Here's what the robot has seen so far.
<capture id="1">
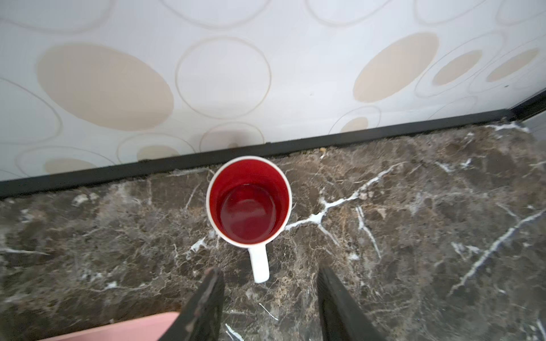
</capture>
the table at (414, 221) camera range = 287 mm.
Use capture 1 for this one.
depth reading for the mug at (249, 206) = 260 mm.
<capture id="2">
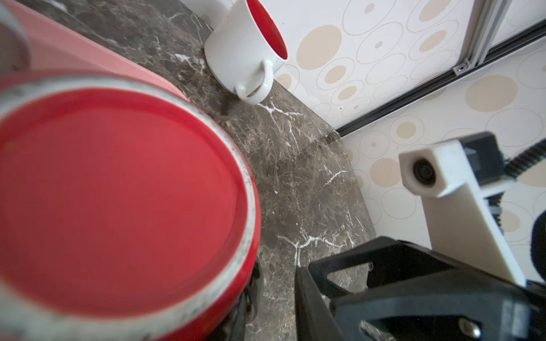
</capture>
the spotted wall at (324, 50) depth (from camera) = 438 mm.
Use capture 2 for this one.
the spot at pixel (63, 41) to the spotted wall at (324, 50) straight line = 446 mm.
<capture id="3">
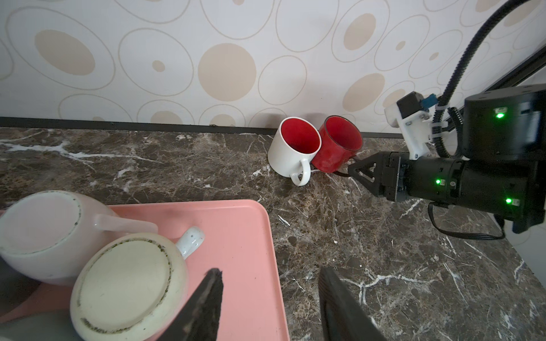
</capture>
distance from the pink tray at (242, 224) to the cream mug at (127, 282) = 168 mm.
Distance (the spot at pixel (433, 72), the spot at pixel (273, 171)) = 462 mm.
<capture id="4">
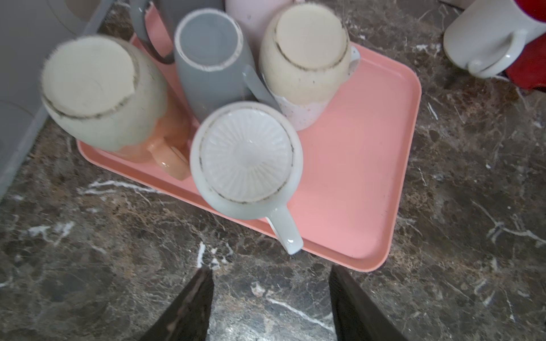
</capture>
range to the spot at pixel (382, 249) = 226 mm.
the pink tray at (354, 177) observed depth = 246 mm.
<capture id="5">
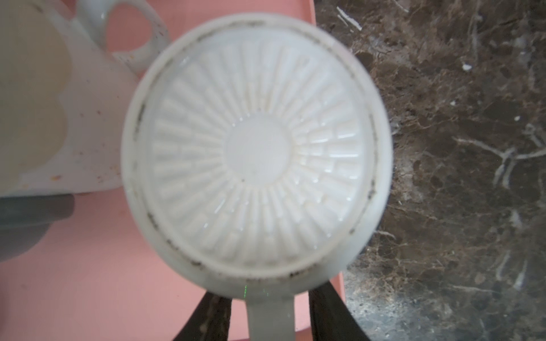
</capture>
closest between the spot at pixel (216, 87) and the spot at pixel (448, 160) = The spot at pixel (216, 87).
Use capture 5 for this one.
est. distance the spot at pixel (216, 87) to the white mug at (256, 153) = 25 mm.
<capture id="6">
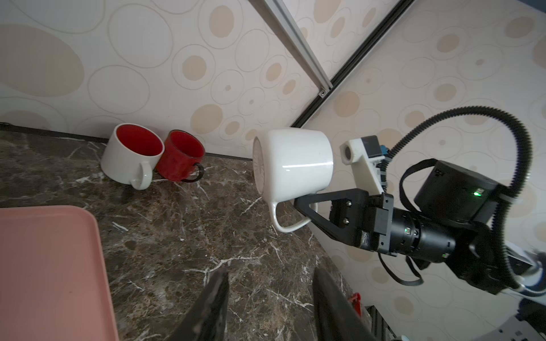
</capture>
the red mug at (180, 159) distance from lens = 418 mm.
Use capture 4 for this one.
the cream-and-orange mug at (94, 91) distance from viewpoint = 140 mm.
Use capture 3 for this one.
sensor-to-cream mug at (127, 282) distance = 162 mm.
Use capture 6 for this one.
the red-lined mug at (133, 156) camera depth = 332 mm.
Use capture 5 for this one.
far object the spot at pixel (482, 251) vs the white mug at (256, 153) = The spot at pixel (482, 251).
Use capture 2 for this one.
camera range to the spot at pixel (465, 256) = 126 mm.
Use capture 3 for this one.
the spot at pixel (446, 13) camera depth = 349 mm.
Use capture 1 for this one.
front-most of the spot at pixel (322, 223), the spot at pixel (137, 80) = The spot at pixel (137, 80).
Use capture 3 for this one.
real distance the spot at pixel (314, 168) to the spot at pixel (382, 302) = 255 mm.
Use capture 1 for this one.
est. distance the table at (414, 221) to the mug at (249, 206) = 248 mm.
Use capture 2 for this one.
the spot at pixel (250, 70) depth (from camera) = 231 mm.
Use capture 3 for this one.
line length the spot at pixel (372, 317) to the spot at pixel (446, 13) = 517 mm.
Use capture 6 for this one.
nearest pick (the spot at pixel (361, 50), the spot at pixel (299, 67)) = The spot at pixel (299, 67).
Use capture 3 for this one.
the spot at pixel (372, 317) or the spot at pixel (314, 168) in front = The spot at pixel (372, 317).
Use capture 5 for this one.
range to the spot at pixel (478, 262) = 151 mm.
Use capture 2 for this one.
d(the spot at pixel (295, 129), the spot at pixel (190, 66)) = 236 mm.
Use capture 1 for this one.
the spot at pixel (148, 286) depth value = 217 mm.
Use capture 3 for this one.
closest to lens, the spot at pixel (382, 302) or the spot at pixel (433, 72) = The spot at pixel (382, 302).
